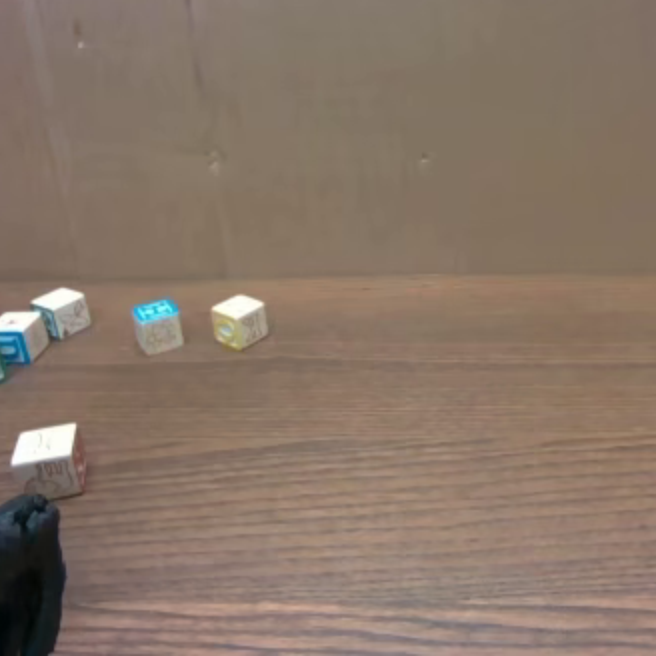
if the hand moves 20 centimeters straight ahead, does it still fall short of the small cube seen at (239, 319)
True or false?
true

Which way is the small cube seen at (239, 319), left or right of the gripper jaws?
Left, judging by the image.

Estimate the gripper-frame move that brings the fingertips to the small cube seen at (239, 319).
The gripper should go 12.7 centimeters left, 15.5 centimeters down and 37.5 centimeters forward.

